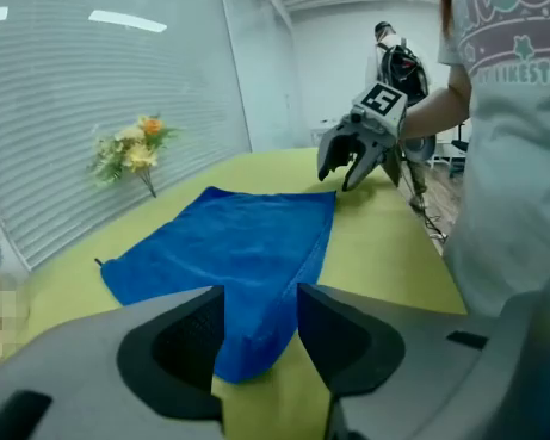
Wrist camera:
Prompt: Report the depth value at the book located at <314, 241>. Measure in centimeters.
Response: not in the image

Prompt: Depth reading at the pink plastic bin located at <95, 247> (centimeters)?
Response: pink plastic bin not visible

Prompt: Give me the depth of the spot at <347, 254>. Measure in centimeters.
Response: roughly 20 centimeters

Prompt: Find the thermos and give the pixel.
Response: no thermos in this image

